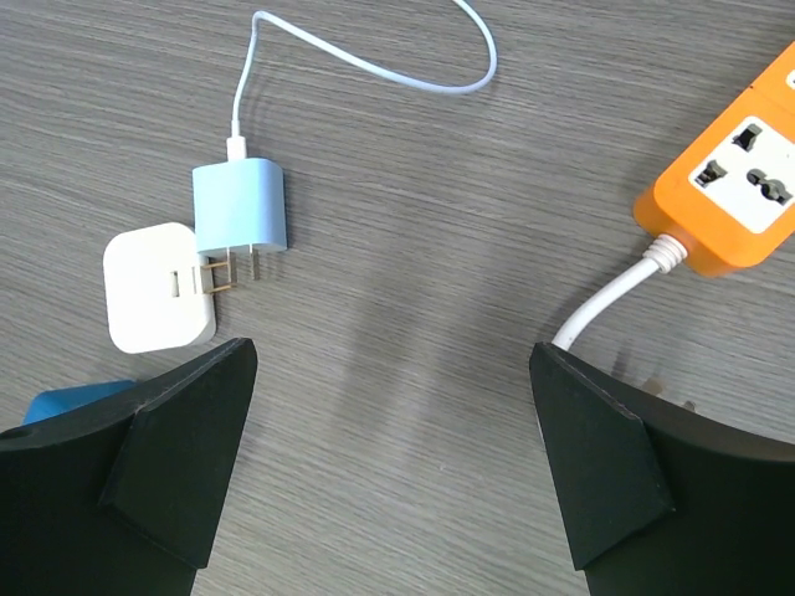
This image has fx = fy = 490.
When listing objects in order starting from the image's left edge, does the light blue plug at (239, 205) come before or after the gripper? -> Before
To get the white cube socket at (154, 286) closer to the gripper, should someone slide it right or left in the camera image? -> Right
